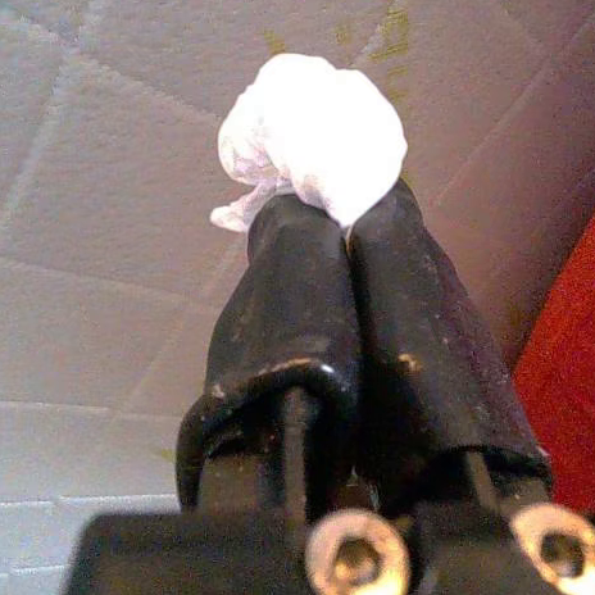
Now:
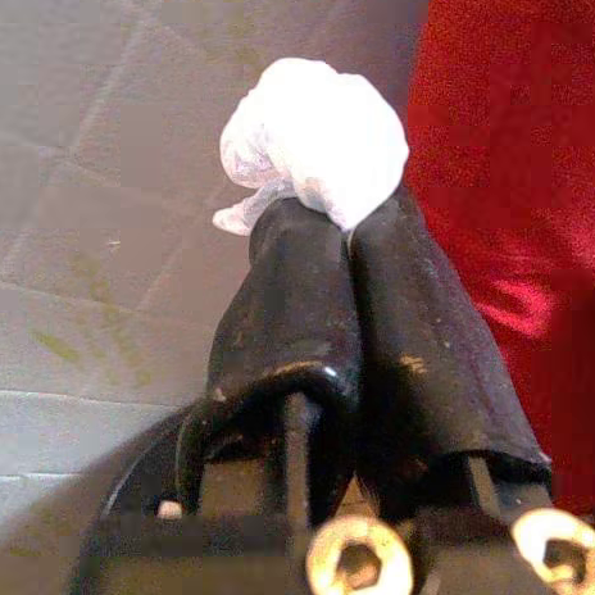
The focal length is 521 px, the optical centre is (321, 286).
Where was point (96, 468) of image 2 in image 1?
hidden
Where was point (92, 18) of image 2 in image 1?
[195, 240]
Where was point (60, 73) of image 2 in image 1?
[164, 290]
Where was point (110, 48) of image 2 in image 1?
[211, 260]
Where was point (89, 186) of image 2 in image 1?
[188, 371]
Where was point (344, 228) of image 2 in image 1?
moved
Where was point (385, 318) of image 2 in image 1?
on the gripper
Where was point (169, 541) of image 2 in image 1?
on the gripper
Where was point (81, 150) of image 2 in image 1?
[182, 345]
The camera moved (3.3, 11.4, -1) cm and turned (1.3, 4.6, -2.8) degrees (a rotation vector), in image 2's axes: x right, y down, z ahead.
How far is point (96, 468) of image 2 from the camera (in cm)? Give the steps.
Same point in image 1: hidden, so can't triangulate
Depth by eye ≈ 49.9 cm
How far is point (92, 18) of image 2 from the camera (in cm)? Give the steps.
Same point in image 1: (195, 240)
Lens distortion: small
Corrected for the turn = (195, 240) rotated by (-1.3, -4.6, 2.8) degrees = (152, 244)
Shift in y = 244 − 18 = 226 px
Pixels from centre = 244 − 286 = -42 px
Depth = (focal length × move down − pixels from centre × move ahead) / shift = (521 × 11.4 − (-42) × (-1)) / 226 = (5939.4 − 42) / 226 = 5897.4 / 226 = 26.1 cm
